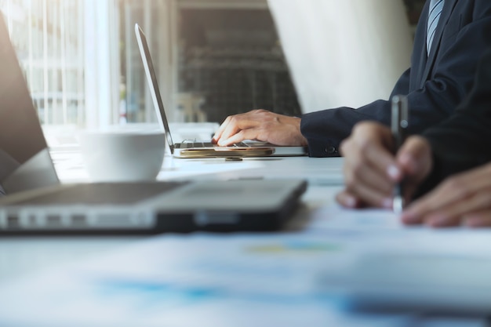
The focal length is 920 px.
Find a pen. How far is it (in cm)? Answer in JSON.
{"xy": [398, 142], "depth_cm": 91.3}
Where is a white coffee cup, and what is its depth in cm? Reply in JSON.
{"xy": [122, 154], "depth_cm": 113.9}
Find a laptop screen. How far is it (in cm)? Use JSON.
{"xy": [152, 83], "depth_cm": 159.0}
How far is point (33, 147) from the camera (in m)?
1.103
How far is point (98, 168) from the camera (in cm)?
113.9
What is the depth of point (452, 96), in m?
1.560
